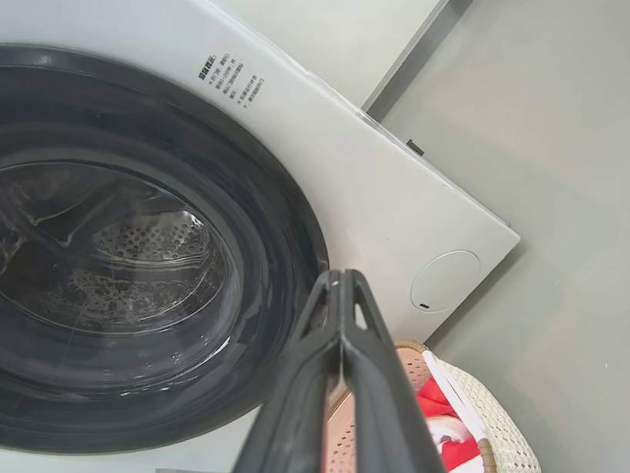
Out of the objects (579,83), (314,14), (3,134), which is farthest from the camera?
(314,14)

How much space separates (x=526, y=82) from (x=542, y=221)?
1.003 feet

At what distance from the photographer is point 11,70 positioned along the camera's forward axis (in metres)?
0.306

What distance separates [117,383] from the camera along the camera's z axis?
503mm

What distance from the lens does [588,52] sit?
58.5 cm

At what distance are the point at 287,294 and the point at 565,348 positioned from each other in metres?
0.345

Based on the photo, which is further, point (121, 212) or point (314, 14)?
point (314, 14)

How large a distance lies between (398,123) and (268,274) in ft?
2.432

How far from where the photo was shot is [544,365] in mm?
434

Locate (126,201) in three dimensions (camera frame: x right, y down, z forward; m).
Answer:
(-0.198, -0.035, 0.428)

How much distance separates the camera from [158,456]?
0.579 m

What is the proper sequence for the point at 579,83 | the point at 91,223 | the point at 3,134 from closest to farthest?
the point at 3,134, the point at 91,223, the point at 579,83

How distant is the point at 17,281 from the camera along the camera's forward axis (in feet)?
1.459

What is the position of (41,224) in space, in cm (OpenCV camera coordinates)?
(-28.0, -1.2, 41.9)

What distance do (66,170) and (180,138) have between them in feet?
0.390

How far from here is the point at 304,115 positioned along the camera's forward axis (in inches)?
14.94

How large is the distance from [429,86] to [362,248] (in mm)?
692

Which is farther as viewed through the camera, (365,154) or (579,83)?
(579,83)

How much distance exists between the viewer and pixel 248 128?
14.62 inches

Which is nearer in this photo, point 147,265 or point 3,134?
point 3,134

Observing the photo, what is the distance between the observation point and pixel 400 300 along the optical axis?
0.513 m

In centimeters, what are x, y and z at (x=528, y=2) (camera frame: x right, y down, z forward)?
(43.9, -48.4, 77.1)

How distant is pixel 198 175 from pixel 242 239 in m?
0.082
